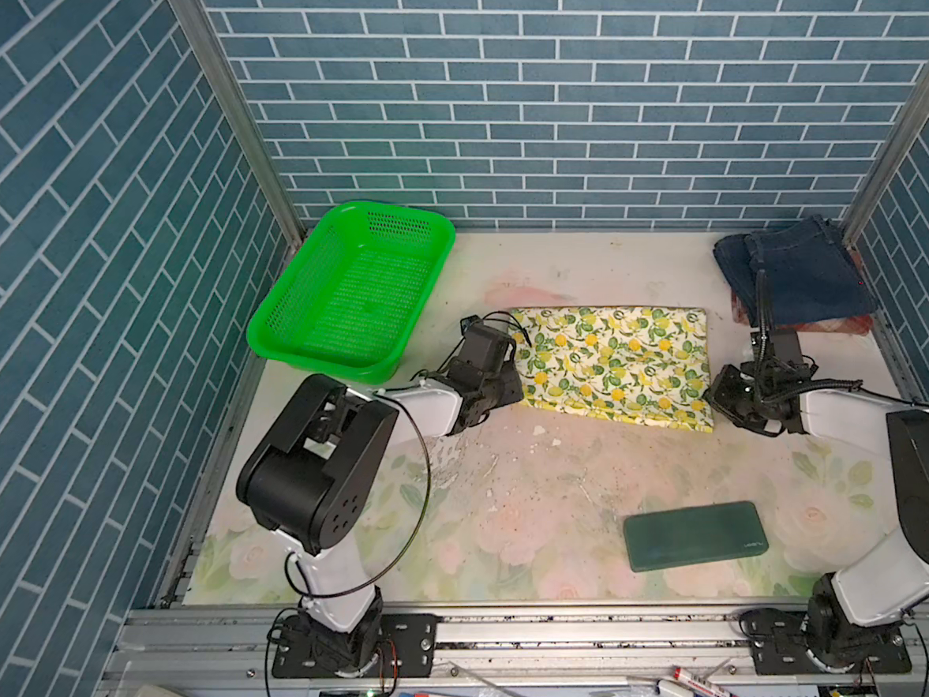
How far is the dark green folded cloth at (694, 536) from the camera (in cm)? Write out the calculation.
Actual size: about 20.3 cm
Endpoints: (625, 545), (762, 526)
Size in pixels = sqrt((762 - 625)^2 + (545 - 526)^2) = 138 px
Focal length: about 580 px
Depth = focal length * actual size / size in pixels = 580 * 20.3 / 138 = 85.3 cm
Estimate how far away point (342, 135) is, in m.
1.097
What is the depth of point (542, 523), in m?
0.857
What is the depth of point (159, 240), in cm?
83.6
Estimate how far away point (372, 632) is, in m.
0.672
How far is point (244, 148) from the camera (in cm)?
107.9
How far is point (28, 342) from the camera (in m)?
0.626
